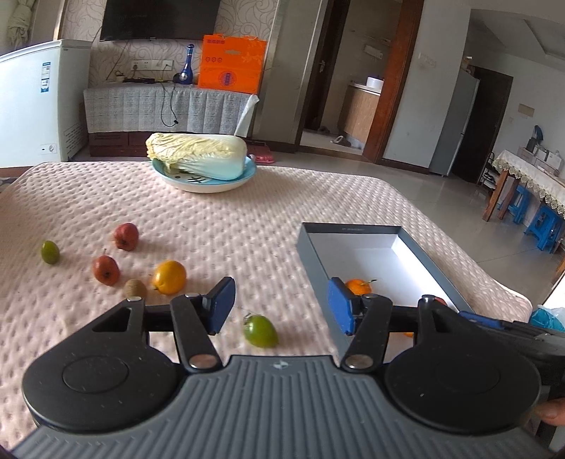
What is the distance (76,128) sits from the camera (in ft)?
4.498

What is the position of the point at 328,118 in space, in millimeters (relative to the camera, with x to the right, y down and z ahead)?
(652, -1449, 3500)

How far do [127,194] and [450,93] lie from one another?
3345 millimetres

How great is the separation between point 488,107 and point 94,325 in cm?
455.7

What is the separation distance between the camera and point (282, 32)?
1719 mm

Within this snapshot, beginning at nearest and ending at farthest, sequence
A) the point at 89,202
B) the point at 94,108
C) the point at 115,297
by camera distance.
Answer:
1. the point at 115,297
2. the point at 89,202
3. the point at 94,108

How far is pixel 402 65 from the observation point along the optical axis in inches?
82.74

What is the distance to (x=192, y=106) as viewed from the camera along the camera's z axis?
5.051ft

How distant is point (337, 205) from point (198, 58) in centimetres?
181.3

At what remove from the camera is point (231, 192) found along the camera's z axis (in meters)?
0.463

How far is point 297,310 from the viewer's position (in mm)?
271

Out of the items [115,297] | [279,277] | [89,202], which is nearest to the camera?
[115,297]

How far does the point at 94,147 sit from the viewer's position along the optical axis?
148.2 cm

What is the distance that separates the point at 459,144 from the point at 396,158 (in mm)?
1203

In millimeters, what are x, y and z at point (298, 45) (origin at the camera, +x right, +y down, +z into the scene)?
(135, -1438, 1810)

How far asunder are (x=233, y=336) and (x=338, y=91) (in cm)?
371.6

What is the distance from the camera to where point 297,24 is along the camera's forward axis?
1.703 metres

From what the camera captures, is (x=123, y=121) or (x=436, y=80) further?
(x=436, y=80)

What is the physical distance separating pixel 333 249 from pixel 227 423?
0.336 meters

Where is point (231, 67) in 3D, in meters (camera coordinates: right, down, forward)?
(-0.323, -0.986, 1.463)

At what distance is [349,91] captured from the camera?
3.253 meters

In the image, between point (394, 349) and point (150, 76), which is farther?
point (150, 76)
